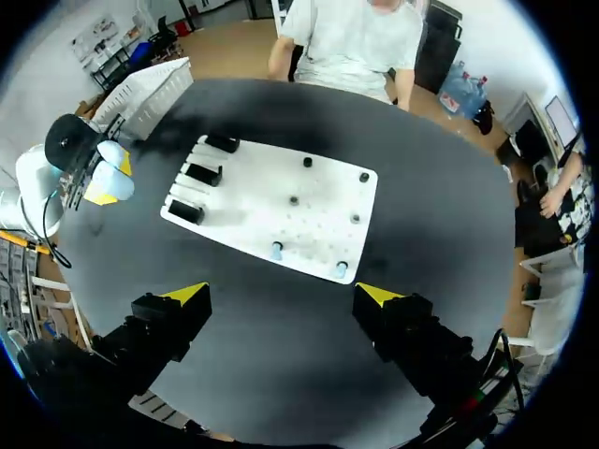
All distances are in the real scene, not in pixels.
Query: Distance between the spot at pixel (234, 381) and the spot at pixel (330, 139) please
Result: About 38.6 centimetres
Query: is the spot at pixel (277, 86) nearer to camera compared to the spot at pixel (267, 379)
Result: Nope
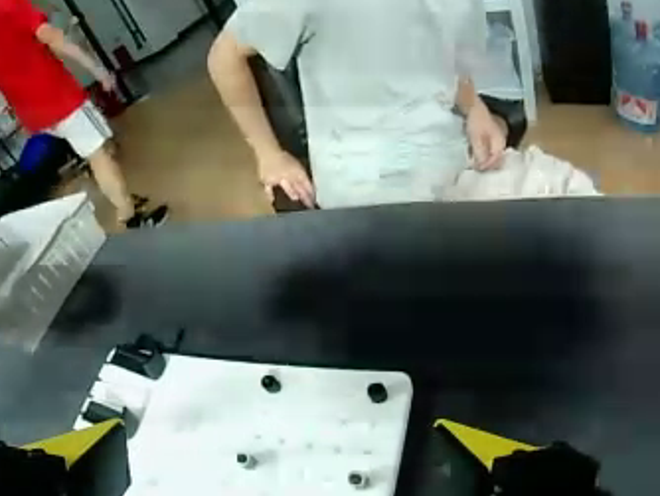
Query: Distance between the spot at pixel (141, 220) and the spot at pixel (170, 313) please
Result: About 193.7 centimetres
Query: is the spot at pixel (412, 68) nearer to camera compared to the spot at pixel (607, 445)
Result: Nope
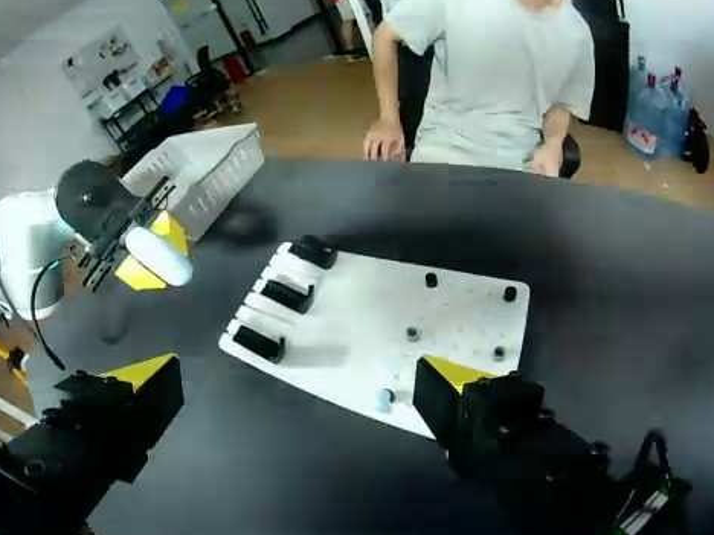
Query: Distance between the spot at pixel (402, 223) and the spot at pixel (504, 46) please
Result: About 51.4 centimetres
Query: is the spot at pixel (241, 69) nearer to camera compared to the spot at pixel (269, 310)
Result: Nope
